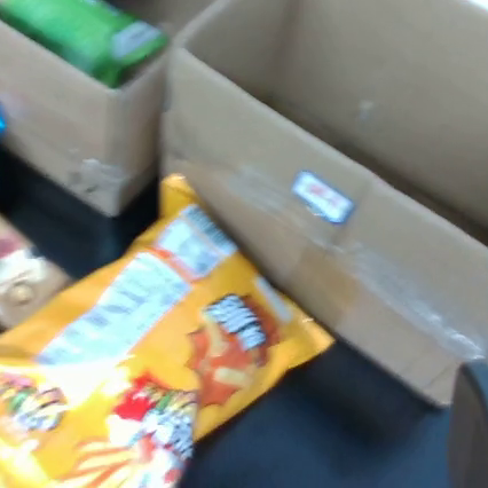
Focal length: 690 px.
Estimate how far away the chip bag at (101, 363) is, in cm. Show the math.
Physical span ≈ 13.7 cm
Edge pixels: (49, 305), (188, 459)
Span in pixels = √((188 - 49)² + (459 - 305)²) = 207 px
Depth = focal length × physical span / span in pixels = 690 × 13.7 / 207 = 45.7 cm
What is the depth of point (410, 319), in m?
0.47
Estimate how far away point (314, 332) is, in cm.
54.4
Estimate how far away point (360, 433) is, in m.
0.52
